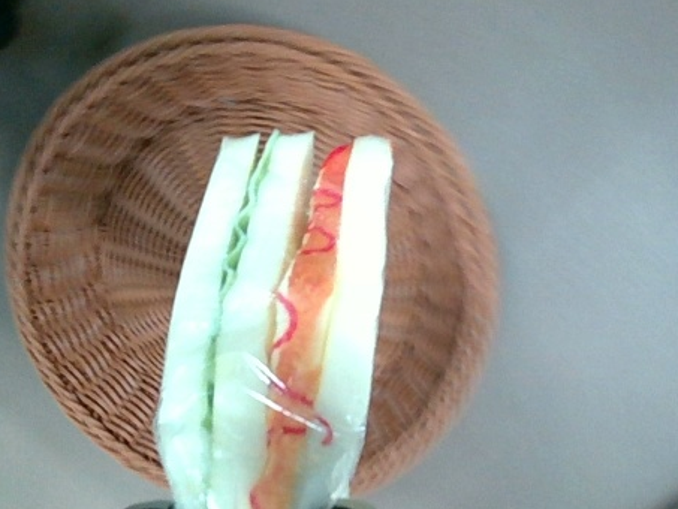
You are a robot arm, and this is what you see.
The photo places the sandwich located at x=279, y=366 at a depth of 0.123 m.
Of pixel x=505, y=12 and pixel x=14, y=363, the camera is farther from pixel x=14, y=363.
The basket located at x=93, y=229 is at a depth of 0.379 m.
The distance between the camera and pixel x=274, y=138 comes out to 0.167 m.
